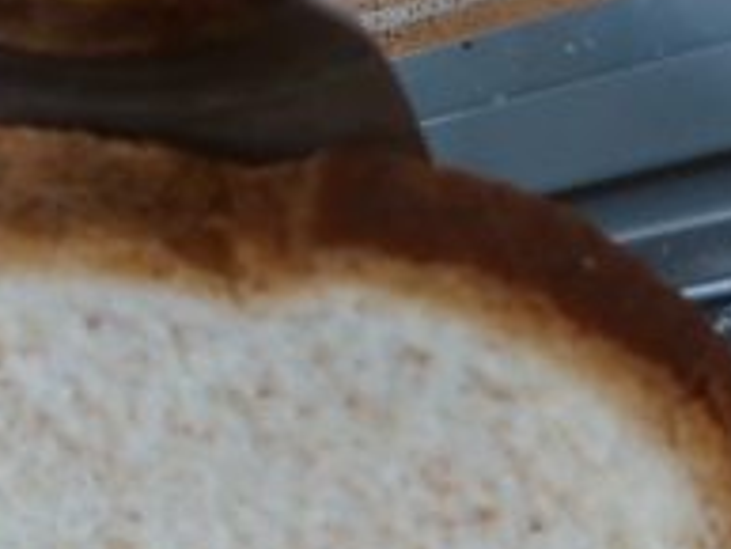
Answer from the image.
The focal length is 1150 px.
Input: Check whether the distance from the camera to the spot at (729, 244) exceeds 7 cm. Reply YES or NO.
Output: YES
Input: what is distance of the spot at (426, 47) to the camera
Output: About 15.3 cm from the camera.
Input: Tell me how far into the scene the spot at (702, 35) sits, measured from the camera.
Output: The spot at (702, 35) sits about 14.6 cm away.
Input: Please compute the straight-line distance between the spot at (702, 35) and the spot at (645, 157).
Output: approx 1.7 cm
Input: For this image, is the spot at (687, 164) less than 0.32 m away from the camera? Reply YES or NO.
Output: YES
